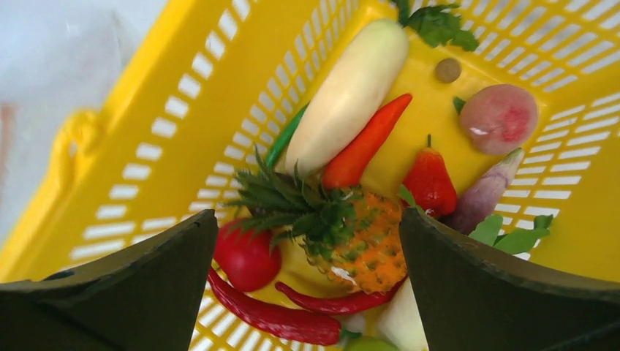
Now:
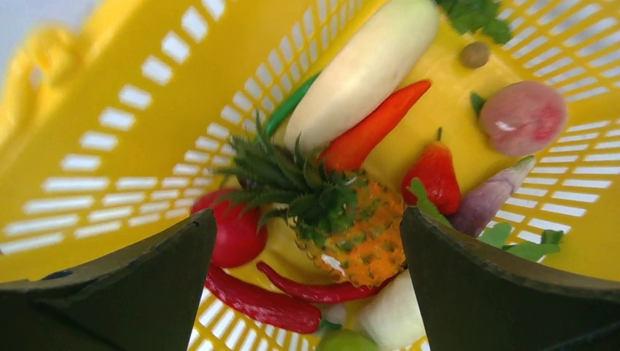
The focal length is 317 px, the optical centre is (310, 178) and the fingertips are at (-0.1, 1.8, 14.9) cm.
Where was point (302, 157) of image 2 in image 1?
[301, 180]
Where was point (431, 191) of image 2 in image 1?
[426, 195]
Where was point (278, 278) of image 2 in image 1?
[296, 296]
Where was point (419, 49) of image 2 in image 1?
[394, 68]
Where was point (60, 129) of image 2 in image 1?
[93, 186]
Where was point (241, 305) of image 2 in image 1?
[265, 324]
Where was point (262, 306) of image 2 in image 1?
[284, 323]
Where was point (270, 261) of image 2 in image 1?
[288, 280]
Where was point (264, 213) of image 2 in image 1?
[274, 236]
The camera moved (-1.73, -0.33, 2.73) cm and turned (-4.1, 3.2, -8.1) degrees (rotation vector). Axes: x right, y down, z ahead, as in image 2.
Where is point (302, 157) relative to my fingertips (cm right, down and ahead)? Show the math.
In image 1: (301, 180)
Lens distortion: small
Without the rotation = (301, 180) rotated by (4.1, -3.2, 8.1) degrees = (285, 155)
Shift in x = 285 - 302 = -17 px
Pixels from centre = 285 - 310 = -25 px
Depth = (focal length × move right - pixels from centre × move ahead) / shift = (317 × (-1.73) - (-25) × 2.73) / (-17) = (-548.41 - (-68.25)) / (-17) = -480.16 / (-17) = 28.2 cm
Right of the camera = (x - centre x) × depth / focal length = (302 - 310) × 28.2 / 317 = -0.7 cm
Down from the camera = (y - centre y) × depth / focal length = (157 - 178) × 28.2 / 317 = -1.9 cm
From the fingertips = (right, down, depth) - fingertips = (-0.7, -1.9, 28.2) - (-0.1, 1.8, 14.9) = (-0.6, -3.7, 13.3) cm
Between the fingers? no
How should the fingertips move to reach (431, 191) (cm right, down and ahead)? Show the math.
In image 1: (426, 195)
Lens distortion: small
Without the rotation = (426, 195) rotated by (4.1, -3.2, 8.1) degrees = (404, 187)
Shift in x = 404 - 431 = -27 px
Pixels from centre = 404 - 310 = 94 px
Depth = (focal length × move right - pixels from centre × move ahead) / shift = (317 × (-1.73) - 94 × 2.73) / (-27) = (-548.41 - 256.62) / (-27) = -805.03 / (-27) = 29.8 cm
Right of the camera = (x - centre x) × depth / focal length = (431 - 310) × 29.8 / 317 = 11.4 cm
Down from the camera = (y - centre y) × depth / focal length = (191 - 178) × 29.8 / 317 = 1.2 cm
From the fingertips = (right, down, depth) - fingertips = (11.4, 1.2, 29.8) - (-0.1, 1.8, 14.9) = (11.5, -0.6, 14.9) cm
Between the fingers? no
